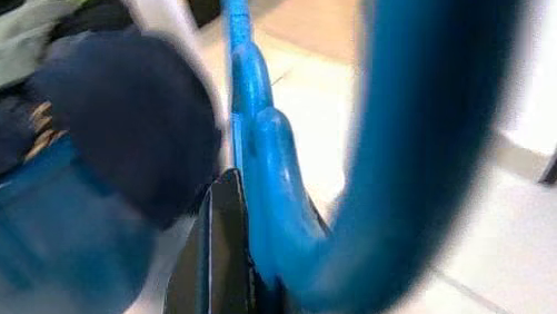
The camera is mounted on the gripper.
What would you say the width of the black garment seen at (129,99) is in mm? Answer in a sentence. Width-wise, the black garment seen at (129,99) comes in at 95 millimetres.
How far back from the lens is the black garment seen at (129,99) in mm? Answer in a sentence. Relative to the camera, the black garment seen at (129,99) sits at a depth of 289 millimetres.
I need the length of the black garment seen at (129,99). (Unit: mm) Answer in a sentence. Lengthwise, the black garment seen at (129,99) comes in at around 140 millimetres.
